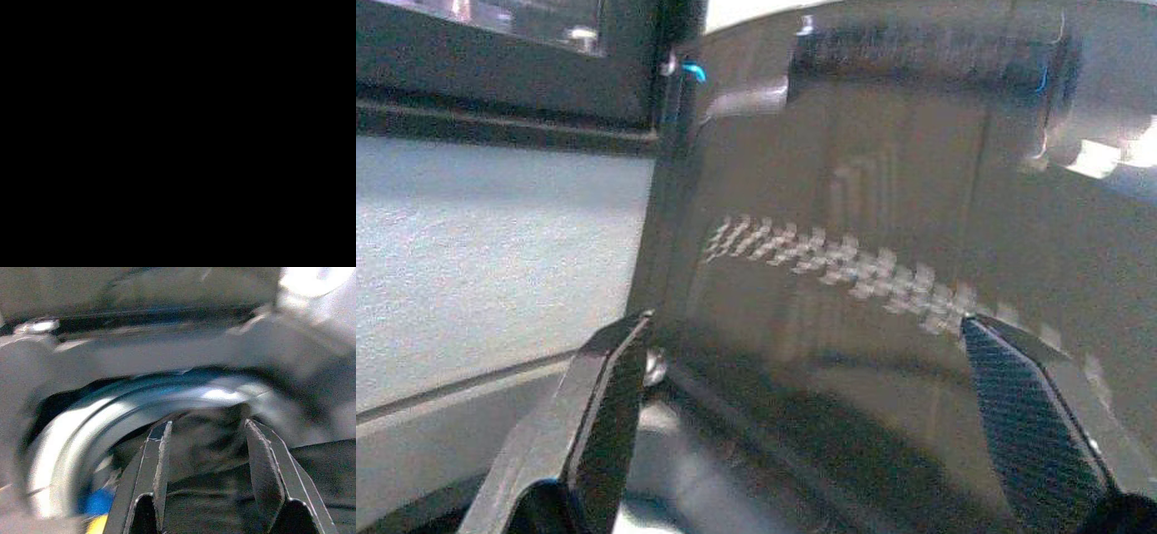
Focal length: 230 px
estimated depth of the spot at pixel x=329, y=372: 10.8 inches
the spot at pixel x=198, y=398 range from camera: 18.2 inches
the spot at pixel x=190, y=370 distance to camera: 16.1 inches
